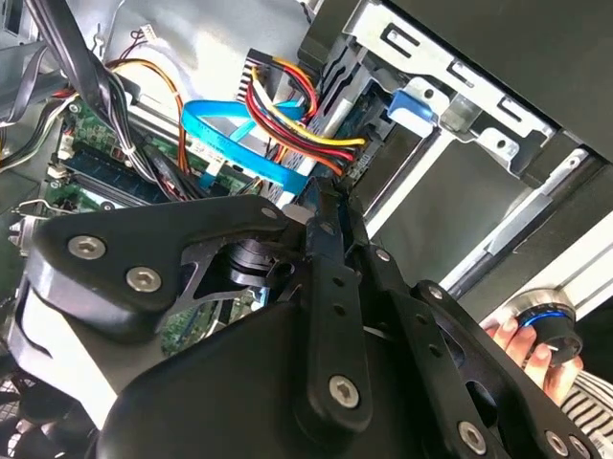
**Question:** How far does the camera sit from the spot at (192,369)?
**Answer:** About 6.2 cm

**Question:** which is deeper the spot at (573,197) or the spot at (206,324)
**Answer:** The spot at (206,324)

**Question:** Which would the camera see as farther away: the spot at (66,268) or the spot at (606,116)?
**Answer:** The spot at (606,116)

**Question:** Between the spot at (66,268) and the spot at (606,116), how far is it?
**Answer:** About 15.8 cm

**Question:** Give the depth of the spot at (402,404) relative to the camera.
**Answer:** About 7.5 cm

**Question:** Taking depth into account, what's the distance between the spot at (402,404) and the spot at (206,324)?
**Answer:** About 27.6 cm

